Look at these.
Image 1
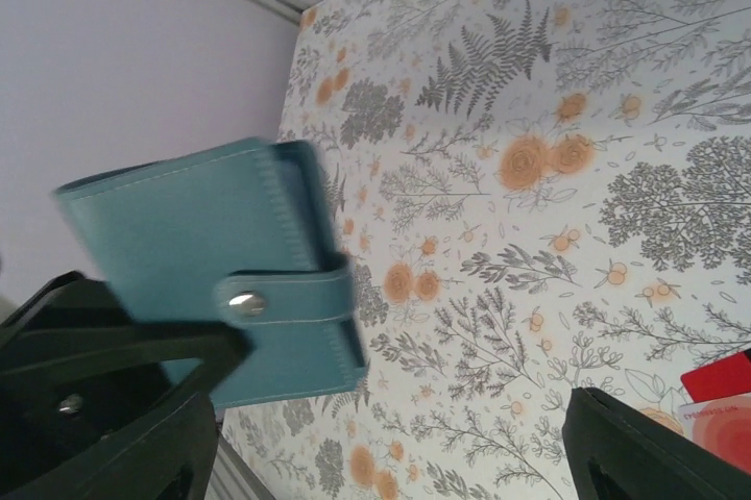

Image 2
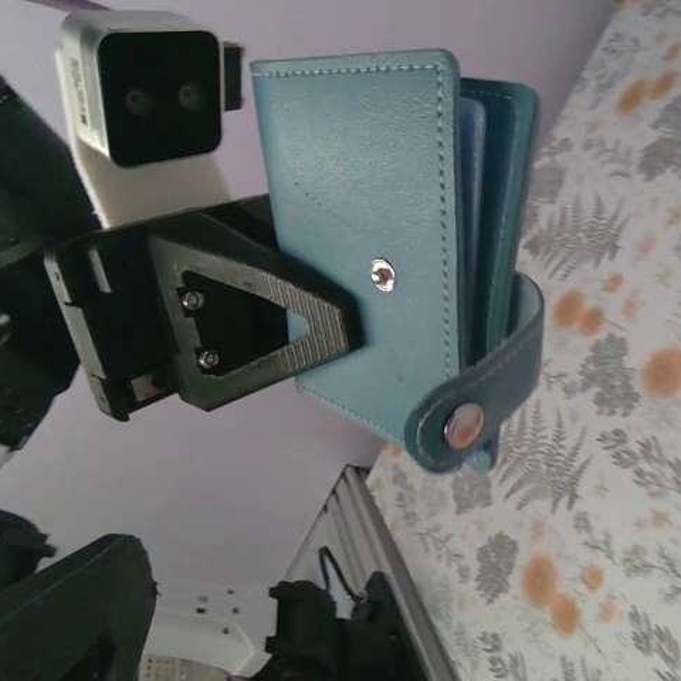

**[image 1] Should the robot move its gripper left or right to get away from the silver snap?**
right

